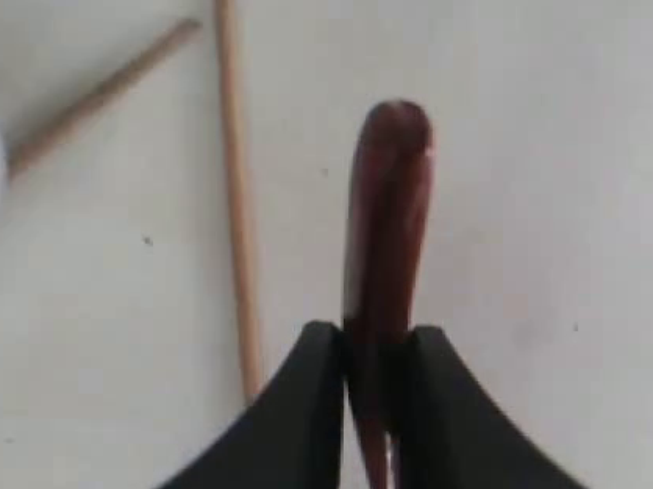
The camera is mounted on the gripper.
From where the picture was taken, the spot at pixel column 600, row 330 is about 32 centimetres away.
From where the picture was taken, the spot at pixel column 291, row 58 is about 25 centimetres away.
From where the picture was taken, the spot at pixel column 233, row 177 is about 25 centimetres away.
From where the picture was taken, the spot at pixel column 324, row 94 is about 25 centimetres away.
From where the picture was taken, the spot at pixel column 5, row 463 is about 26 centimetres away.
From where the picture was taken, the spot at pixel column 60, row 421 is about 26 centimetres away.
